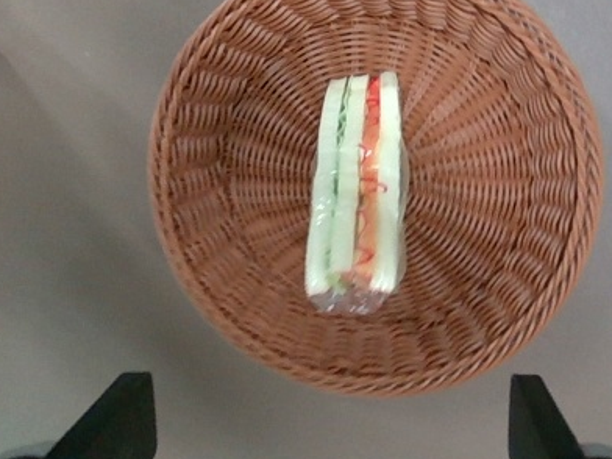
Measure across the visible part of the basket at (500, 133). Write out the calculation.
Physical span ≈ 29.1 cm
Opposite edges: (150, 171), (600, 171)
Span in the image = 600 - 150 = 450 px
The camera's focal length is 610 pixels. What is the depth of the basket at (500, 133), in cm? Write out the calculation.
Depth = focal length * physical span / span in the image = 610 * 29.1 / 450 = 39.4 cm
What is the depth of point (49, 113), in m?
0.457
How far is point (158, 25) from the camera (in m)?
0.435
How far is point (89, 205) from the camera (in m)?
0.469
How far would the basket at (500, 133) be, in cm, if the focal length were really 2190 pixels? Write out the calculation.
Depth = focal length * physical span / span in the image = 2190 * 29.1 / 450 = 141.6 cm
